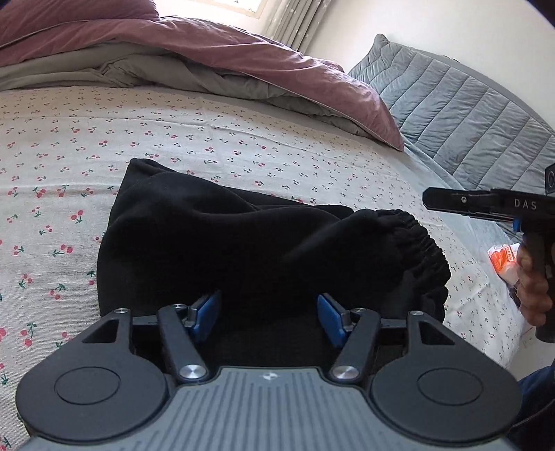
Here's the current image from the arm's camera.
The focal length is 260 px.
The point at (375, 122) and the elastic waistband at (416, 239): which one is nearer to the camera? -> The elastic waistband at (416, 239)
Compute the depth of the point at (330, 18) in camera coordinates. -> 1830 mm
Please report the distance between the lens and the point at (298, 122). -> 644 mm
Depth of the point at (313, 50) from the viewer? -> 2060 mm
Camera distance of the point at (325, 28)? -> 1895 mm
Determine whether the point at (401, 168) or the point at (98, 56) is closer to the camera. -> The point at (98, 56)
